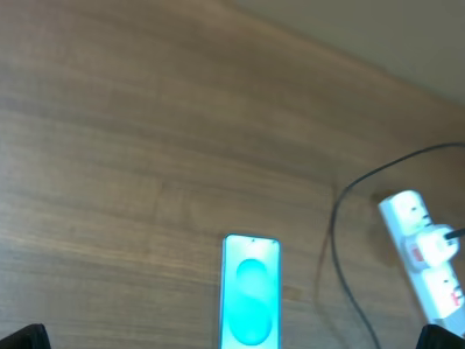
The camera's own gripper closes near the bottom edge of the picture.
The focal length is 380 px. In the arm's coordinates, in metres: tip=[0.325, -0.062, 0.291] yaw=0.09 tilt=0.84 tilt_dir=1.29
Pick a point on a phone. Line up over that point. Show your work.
Phone: pixel (251, 264)
Spot straight below the gripper: (115, 336)
Error right in the picture ~ 0.141 m
Error up in the picture ~ 0.080 m
Picture right, in the arm's axes = (cos(yaw), sin(yaw)) = (cos(0.09), sin(0.09)) = (0.996, 0.090)
Picture up, in the arm's axes = (-sin(yaw), cos(yaw)) = (-0.090, 0.996)
Move = error right * picture right + error up * picture up = 0.141 * (0.996, 0.090) + 0.080 * (-0.090, 0.996) = (0.133, 0.092) m
Goal = tip + move = (0.325, -0.062) + (0.133, 0.092) = (0.458, 0.030) m
Distance to move = sqrt(0.133**2 + 0.092**2) = 0.162 m
Lined up to begin with (within 0.02 m)? 0.162 >= 0.02, so no
